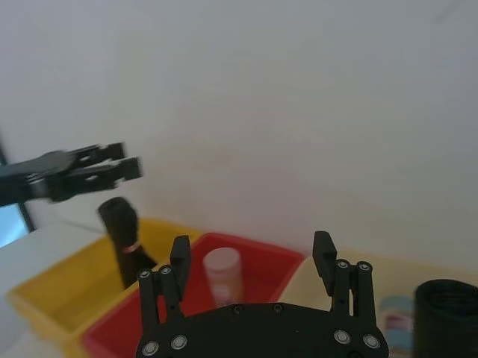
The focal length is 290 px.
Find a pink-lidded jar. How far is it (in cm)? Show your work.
Location: (222, 266)
Edge pixels: (208, 280), (241, 273)
Size in pixels = √((241 - 208)² + (280 - 273)²) = 34 px
True size ≈ 4.7 cm
Distance from the camera = focal length · true size / size in pixels = 290 · 4.7 / 34 = 40.1 cm
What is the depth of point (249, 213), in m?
0.473
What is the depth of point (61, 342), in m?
0.330
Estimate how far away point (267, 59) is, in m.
0.348
